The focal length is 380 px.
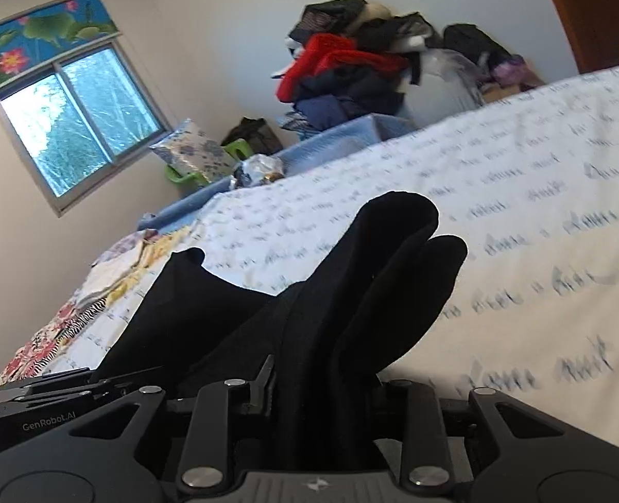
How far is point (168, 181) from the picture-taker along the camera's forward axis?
258.0 cm

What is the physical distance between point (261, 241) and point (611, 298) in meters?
0.497

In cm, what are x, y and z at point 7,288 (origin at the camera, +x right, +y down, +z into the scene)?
(-175.2, 17.9, 173.5)

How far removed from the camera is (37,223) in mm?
1931

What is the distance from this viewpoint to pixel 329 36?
187.8cm

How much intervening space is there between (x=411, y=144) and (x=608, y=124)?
1.086ft

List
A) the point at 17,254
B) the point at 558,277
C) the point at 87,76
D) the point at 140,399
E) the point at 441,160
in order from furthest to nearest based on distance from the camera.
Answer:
the point at 87,76, the point at 17,254, the point at 441,160, the point at 558,277, the point at 140,399

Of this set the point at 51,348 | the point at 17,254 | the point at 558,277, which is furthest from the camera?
the point at 17,254

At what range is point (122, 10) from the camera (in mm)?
2422

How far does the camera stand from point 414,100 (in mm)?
1846

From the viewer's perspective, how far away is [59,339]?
3.454 feet

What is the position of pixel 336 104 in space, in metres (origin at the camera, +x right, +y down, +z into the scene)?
(0.133, -0.751, 1.872)

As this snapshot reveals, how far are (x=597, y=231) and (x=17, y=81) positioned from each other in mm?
2933

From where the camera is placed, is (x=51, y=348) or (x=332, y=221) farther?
(x=51, y=348)

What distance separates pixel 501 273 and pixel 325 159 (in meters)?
0.896

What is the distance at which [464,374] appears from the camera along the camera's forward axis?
19.8cm

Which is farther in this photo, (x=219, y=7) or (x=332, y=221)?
(x=219, y=7)

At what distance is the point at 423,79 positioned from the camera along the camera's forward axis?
182.0cm

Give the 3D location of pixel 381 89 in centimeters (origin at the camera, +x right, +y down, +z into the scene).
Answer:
(35.7, -82.9, 182.9)

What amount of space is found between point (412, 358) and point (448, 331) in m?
0.029

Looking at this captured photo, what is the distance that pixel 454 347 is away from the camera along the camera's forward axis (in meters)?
0.219

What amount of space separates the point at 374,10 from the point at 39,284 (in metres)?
2.542
